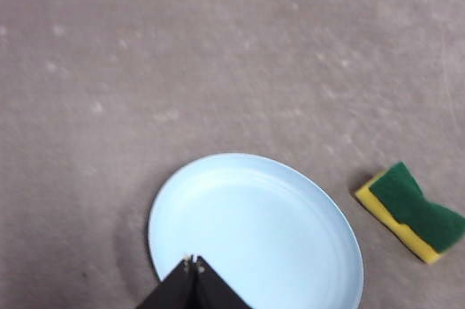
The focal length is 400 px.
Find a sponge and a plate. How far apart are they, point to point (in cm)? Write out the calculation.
Sponge: pixel (429, 228), depth ≈ 41.9 cm
Plate: pixel (270, 231), depth ≈ 39.7 cm
Gap across the image ≈ 16.9 cm
Depth gap = 41.9 − 39.7 = 2.2 cm
Total distance = √(gap across the image² + depth gap²) = √(16.9² + 2.2²) = 17.0 cm
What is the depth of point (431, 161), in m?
0.525
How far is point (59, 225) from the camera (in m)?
0.355
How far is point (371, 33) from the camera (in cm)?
68.8
